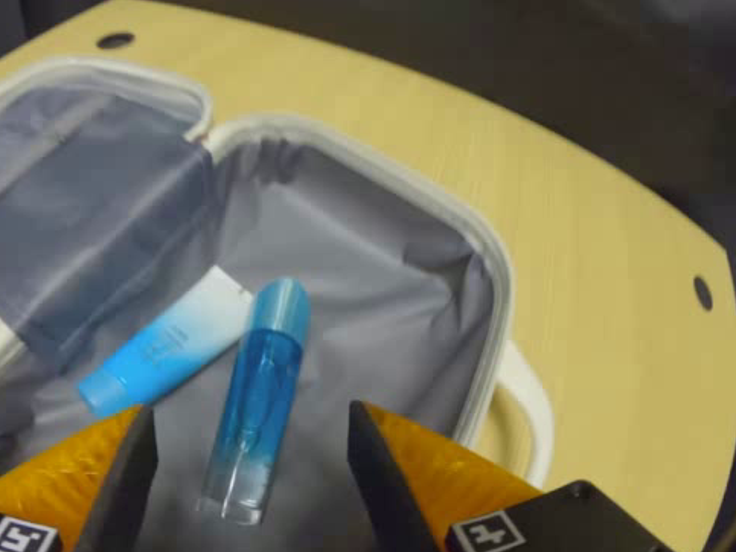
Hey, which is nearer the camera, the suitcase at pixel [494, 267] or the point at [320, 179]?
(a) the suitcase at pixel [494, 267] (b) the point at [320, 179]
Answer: a
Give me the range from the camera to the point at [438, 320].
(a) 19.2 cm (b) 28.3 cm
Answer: b
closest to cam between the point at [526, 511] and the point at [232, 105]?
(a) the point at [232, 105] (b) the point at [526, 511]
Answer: b
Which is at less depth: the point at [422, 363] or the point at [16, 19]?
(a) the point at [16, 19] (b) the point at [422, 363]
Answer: b
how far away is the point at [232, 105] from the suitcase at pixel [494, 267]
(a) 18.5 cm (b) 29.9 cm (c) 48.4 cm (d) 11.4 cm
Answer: b
